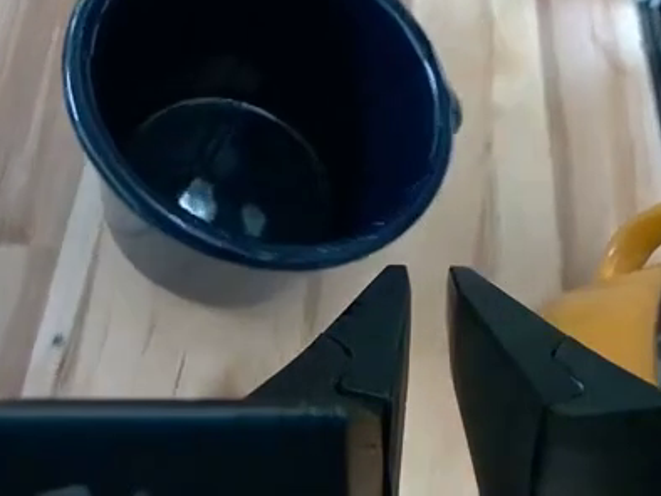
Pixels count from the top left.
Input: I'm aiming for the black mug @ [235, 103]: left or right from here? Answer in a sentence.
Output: For alignment with the black mug @ [235, 103], the direction of travel is left.
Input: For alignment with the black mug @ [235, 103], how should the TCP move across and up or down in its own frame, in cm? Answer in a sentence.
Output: The in-plane displacement from the gripper axis to the black mug @ [235, 103] amounts to 6.6 centimetres to the left and 2.0 centimetres up.
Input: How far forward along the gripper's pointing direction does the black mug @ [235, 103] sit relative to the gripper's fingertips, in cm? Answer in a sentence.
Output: In the gripper's forward direction, the gap from the tips to the black mug @ [235, 103] measures 10.5 centimetres.
